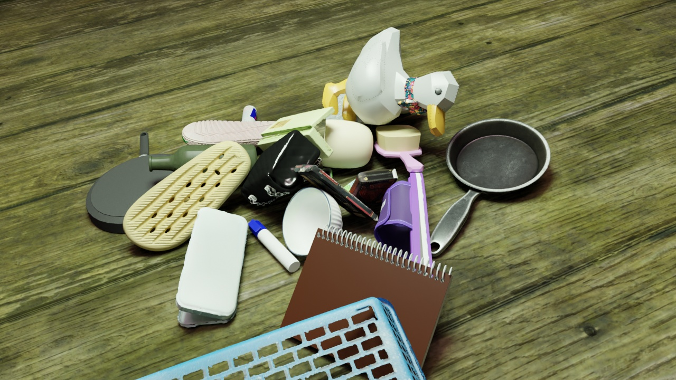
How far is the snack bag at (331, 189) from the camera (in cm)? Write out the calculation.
Edge pixels: (300, 164), (371, 219)
Actual span ≈ 15.4 cm
Span in pixels = √((371 - 300)² + (219 - 164)²) = 90 px
Focal length ≈ 480 px
Distance from the camera = focal length × actual span / span in pixels = 480 × 15.4 / 90 = 82.1 cm
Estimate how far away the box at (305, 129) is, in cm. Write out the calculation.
Edge pixels: (258, 146), (330, 146)
Actual span ≈ 14.4 cm
Span in pixels = 330 - 258 = 72 px
Distance from the camera = focal length × actual span / span in pixels = 480 × 14.4 / 72 = 96.0 cm
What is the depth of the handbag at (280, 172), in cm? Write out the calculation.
Edge pixels: (307, 139), (251, 204)
Actual span ≈ 16.1 cm
Span in pixels = √((307 - 251)² + (204 - 139)²) = 86 px
Distance from the camera = focal length × actual span / span in pixels = 480 × 16.1 / 86 = 89.9 cm
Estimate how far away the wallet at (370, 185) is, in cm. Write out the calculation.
Edge pixels: (395, 168), (367, 205)
Actual span ≈ 8.1 cm
Span in pixels = √((395 - 367)² + (205 - 168)²) = 46 px
Distance from the camera = focal length × actual span / span in pixels = 480 × 8.1 / 46 = 84.5 cm
